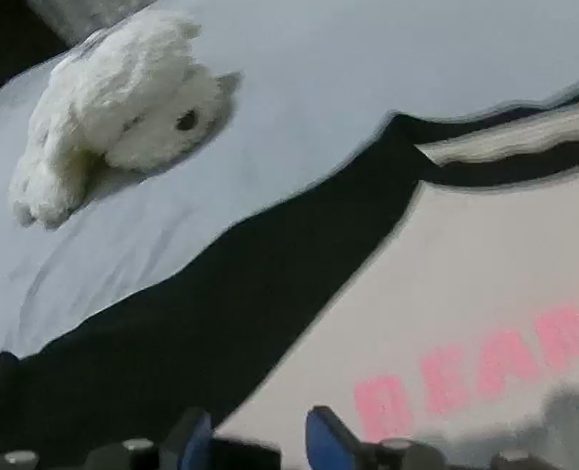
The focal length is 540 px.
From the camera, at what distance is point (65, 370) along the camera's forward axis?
285 mm

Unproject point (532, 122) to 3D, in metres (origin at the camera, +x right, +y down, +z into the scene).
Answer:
(0.126, -0.061, 0.256)

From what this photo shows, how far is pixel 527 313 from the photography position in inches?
7.26

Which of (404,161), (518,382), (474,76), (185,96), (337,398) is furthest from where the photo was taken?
(185,96)

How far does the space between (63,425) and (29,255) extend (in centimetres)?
24.6

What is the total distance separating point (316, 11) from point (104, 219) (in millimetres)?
346

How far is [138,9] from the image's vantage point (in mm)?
2212

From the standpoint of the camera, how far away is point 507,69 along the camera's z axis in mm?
315

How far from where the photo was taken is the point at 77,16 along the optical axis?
2232mm

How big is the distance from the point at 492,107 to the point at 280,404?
20.7 centimetres

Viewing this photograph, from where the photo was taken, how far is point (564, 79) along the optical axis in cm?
27.9

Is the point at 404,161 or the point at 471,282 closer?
the point at 471,282

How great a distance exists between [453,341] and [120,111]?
0.333 metres

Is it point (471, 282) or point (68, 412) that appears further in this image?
point (68, 412)

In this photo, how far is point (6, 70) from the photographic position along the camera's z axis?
6.968 feet

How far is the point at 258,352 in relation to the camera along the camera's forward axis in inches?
9.00

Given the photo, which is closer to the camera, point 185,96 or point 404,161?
point 404,161

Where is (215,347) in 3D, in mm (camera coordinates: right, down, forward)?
(-34, 52, 242)

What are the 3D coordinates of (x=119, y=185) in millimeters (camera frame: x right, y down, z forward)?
(-150, -46, 459)

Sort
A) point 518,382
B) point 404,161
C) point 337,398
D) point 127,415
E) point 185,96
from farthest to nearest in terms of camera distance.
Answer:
point 185,96 > point 404,161 > point 127,415 > point 337,398 > point 518,382

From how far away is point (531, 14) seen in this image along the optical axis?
14.03 inches

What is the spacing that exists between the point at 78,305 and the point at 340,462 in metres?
0.292

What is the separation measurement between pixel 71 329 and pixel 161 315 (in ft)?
0.304
